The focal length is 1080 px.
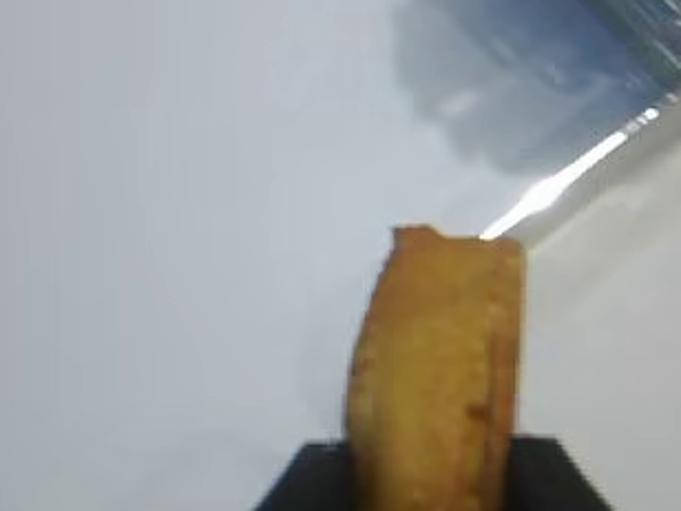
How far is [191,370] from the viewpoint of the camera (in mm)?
356

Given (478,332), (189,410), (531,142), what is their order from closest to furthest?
(478,332), (189,410), (531,142)

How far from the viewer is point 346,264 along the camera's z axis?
0.371 m

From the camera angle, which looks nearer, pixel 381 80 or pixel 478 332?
pixel 478 332

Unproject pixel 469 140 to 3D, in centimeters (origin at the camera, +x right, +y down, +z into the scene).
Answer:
(4.7, -4.1, 39.0)

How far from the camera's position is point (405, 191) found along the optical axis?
1.252 ft

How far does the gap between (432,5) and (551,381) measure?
14.8 cm

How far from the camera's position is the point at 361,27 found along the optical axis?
40.2cm

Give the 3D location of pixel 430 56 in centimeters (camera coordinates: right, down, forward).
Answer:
(3.3, -7.3, 40.0)

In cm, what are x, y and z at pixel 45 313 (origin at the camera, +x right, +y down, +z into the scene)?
(-9.5, 1.9, 35.9)

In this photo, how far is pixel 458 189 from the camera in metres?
0.383

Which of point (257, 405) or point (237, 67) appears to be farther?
point (237, 67)

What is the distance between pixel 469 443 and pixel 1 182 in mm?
291

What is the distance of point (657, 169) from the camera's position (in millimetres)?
390

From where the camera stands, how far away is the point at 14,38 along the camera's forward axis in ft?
1.278

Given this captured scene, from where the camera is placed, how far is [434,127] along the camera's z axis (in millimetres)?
391

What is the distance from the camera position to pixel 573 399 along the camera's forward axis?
0.360 m

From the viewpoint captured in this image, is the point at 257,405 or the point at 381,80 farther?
the point at 381,80

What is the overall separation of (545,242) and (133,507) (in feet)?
0.538

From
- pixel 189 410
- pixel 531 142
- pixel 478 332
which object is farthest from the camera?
pixel 531 142

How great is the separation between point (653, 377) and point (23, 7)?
25.4cm

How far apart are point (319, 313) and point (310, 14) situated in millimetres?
113
